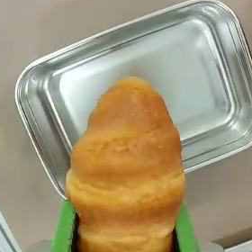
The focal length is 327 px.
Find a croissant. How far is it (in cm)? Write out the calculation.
Pixel: (124, 178)
Edge pixels: (72, 204), (180, 204)
Size in the image = 180 - 72 = 108 px
True size ≈ 4.1 cm
Depth = focal length * true size / size in the image = 327 * 4.1 / 108 = 12.4 cm
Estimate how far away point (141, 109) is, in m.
0.12
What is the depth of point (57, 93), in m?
0.29
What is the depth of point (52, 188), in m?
0.32
